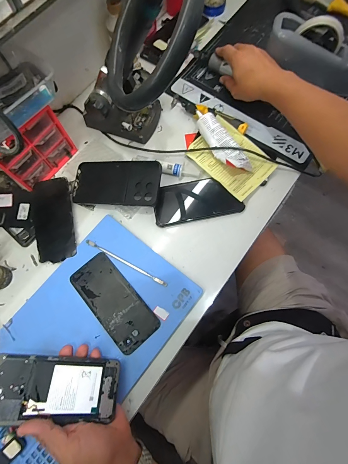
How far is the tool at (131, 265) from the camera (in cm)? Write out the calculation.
Opposite edges: (86, 241), (166, 285)
Real size across the line of sight ≈ 15.7 cm
Size in the image = √((166 − 86)² + (285 − 241)²) = 91 px
Focal length ≈ 250 px
Distance = focal length × real size / size in the image = 250 × 15.7 / 91 = 43.1 cm
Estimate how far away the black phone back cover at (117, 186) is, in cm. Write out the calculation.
Opposite edges: (75, 180), (160, 182)
Real size across the line of sight ≈ 15.3 cm
Size in the image = √((160 − 75)² + (182 − 180)²) = 85 px
Distance = focal length × real size / size in the image = 250 × 15.3 / 85 = 45.0 cm
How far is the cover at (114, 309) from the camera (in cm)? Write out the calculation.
Opposite edges: (82, 265), (145, 341)
Real size across the line of sight ≈ 16.3 cm
Size in the image = √((145 − 82)² + (341 − 265)²) = 99 px
Distance = focal length × real size / size in the image = 250 × 16.3 / 99 = 41.2 cm
